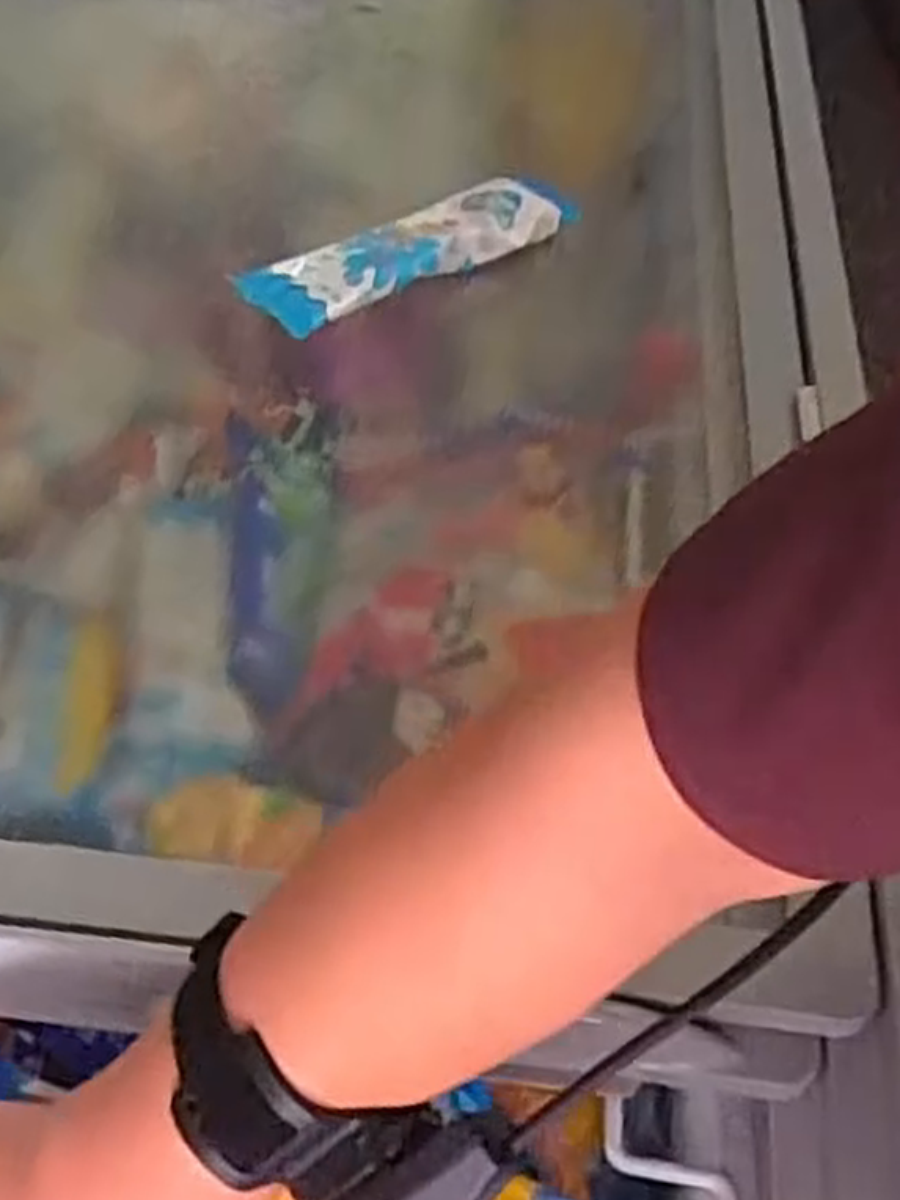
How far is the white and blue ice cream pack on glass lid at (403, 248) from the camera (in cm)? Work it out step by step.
Opposite edges: (255, 310), (558, 195)
Real size ≈ 18.9 cm
Size in pixels = √((558 − 255)² + (310 − 195)²) = 324 px
Focal length ≈ 1210 px
Distance = focal length × real size / size in pixels = 1210 × 18.9 / 324 = 70.6 cm
